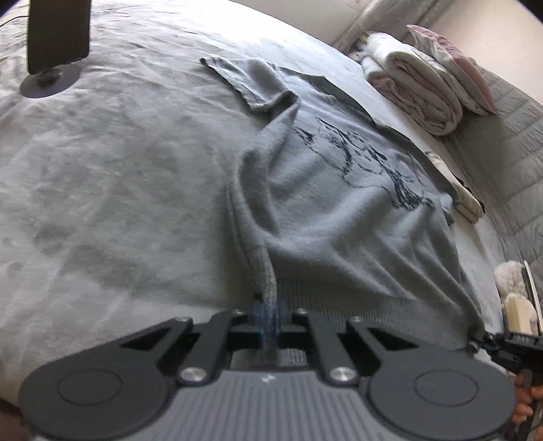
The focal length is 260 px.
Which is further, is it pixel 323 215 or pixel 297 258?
pixel 323 215

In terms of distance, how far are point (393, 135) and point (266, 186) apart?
444 millimetres

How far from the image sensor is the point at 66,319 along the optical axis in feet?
0.31

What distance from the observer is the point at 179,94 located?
24.8 cm

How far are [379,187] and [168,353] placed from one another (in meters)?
0.31

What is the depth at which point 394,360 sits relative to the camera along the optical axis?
6.1cm

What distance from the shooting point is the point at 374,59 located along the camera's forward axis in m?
1.02

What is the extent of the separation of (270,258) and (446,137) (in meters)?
1.30

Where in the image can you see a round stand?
(61, 82)

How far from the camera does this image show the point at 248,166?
20.8 centimetres

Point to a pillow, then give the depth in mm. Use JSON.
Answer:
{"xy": [452, 67], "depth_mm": 776}

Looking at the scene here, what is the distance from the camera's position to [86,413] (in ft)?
0.11

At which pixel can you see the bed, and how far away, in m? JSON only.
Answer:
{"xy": [117, 187], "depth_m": 0.154}

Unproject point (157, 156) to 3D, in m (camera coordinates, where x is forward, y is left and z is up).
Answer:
(0.185, 0.090, 0.052)

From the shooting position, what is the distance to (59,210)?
0.12 metres

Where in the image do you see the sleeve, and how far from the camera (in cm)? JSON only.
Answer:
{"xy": [244, 80], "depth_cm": 34.1}

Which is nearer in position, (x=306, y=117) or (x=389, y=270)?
(x=389, y=270)

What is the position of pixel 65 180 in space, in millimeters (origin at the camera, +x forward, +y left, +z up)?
(134, 143, 31)

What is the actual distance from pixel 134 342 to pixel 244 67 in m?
0.43

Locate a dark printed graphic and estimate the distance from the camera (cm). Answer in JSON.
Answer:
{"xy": [367, 159], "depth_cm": 36.5}

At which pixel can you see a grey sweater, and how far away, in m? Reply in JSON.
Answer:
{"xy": [339, 203], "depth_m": 0.257}

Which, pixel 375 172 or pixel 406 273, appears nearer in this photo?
pixel 406 273

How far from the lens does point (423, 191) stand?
1.342 ft
